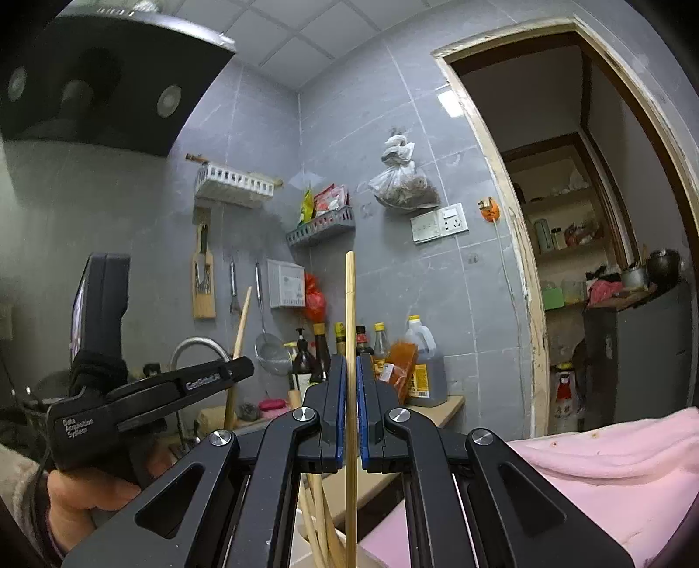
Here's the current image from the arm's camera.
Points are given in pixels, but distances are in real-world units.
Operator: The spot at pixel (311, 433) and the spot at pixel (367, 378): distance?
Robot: 0.034 metres
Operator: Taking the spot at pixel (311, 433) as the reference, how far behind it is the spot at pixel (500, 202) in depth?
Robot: 0.554 metres
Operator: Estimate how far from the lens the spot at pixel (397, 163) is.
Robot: 0.753 metres
